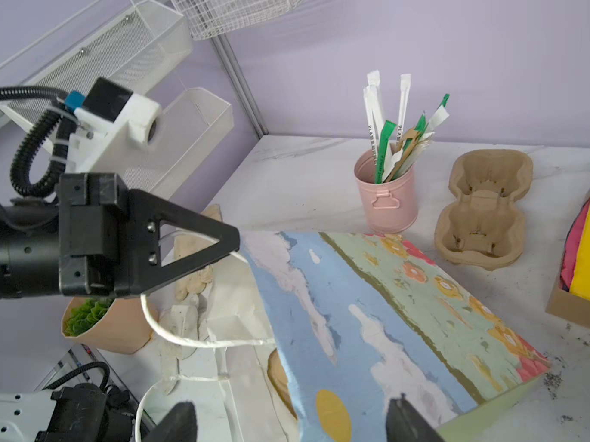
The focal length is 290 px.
<question>To move the pink cup away from the middle of the image, do I slide it left or right?
(1) right
(2) left</question>
<answer>1</answer>
<question>Which direction of camera yaw, right or left, would bring the pink cup closer to the middle of the image?
(1) left
(2) right</question>
<answer>2</answer>
